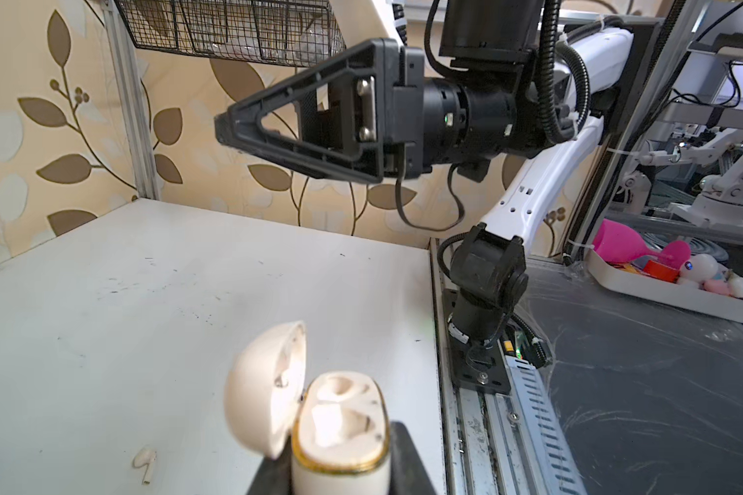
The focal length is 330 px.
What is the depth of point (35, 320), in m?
0.43
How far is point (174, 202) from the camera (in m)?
0.86
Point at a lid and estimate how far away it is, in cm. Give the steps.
Location: (268, 370)
Edge pixels: (230, 372), (301, 394)
Size in the image = √((301 - 230)² + (394 - 372)²) = 74 px
True size ≈ 1.8 cm
Distance from the camera = focal length · true size / size in the image = 330 · 1.8 / 74 = 8.0 cm
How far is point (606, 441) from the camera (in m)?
0.35
